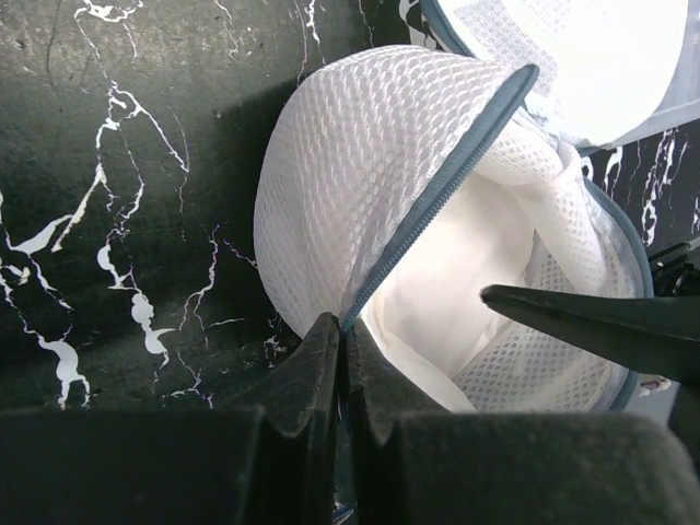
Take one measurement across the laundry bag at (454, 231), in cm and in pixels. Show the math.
Physical span ~ 15.8 cm
Endpoints: (256, 199), (647, 263)
Span in pixels = sqrt((647 - 256)**2 + (263 - 199)**2) = 396 px
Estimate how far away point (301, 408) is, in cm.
7.6
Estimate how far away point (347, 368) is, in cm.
10.0
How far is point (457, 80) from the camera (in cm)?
13.8
